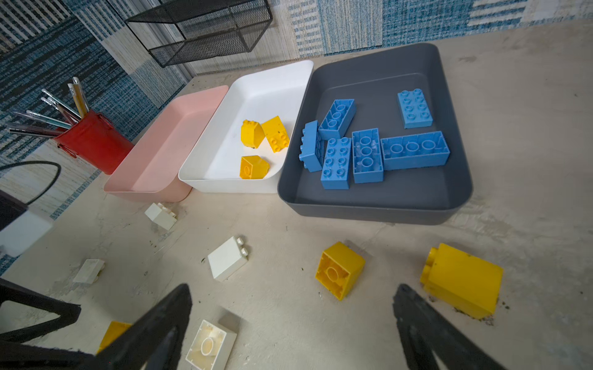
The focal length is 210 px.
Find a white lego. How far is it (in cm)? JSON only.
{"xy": [227, 257], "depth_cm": 24.5}
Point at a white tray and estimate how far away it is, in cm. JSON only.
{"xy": [266, 94], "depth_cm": 46.3}
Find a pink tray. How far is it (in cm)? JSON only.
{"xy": [145, 180], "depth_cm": 42.9}
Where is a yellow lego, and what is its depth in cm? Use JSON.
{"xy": [462, 279], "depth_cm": 15.1}
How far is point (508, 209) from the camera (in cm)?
19.2
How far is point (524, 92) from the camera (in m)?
0.255
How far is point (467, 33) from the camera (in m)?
0.373
